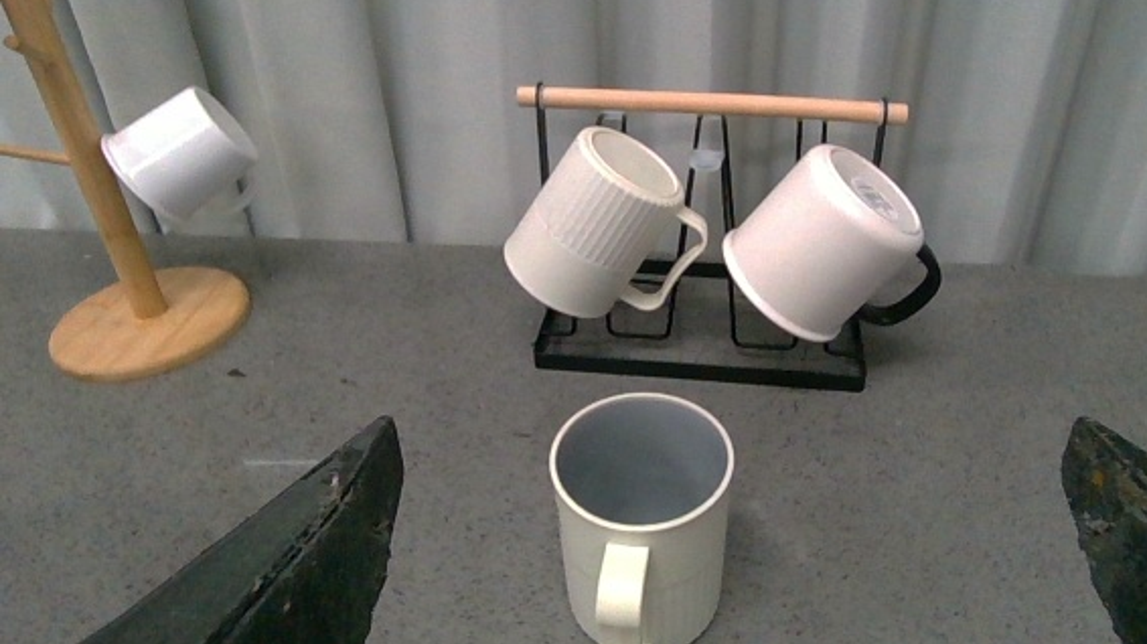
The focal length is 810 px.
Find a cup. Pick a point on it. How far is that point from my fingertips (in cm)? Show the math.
Where the fingertips would meet: pixel (713, 438), depth ~ 10.0 cm
Cup: pixel (641, 460), depth ~ 41.3 cm
Ahead = object depth - fingertip depth = 41.3 - 10.0 = 31.3 cm
Right of the fingertips ~ -1.2 cm
Down from the fingertips ~ 8.2 cm
Straight-line distance = sqrt(ahead**2 + right**2 + down**2) = sqrt(31.3**2 + (-1.2)**2 + 8.2**2) = 32.4 cm
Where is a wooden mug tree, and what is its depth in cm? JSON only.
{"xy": [159, 318], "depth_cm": 59.1}
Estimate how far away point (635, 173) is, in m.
0.490
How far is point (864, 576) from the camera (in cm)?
41.3
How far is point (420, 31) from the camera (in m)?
0.622
